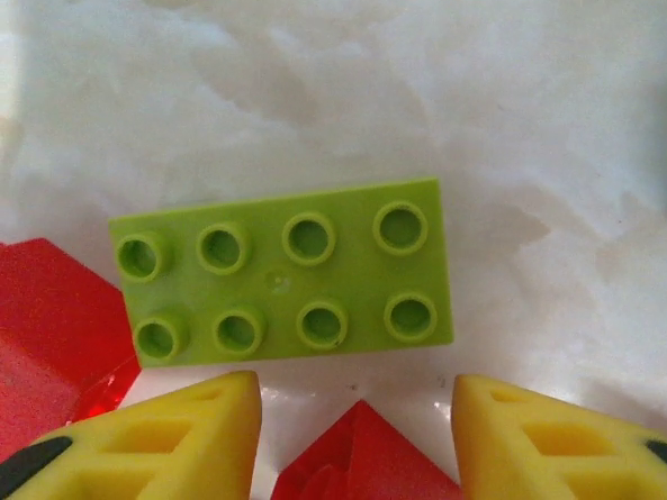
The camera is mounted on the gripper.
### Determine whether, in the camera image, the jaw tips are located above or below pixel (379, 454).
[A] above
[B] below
A

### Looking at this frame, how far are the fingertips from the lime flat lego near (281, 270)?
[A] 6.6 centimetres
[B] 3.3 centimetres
B

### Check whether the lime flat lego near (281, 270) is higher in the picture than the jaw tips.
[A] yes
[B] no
A

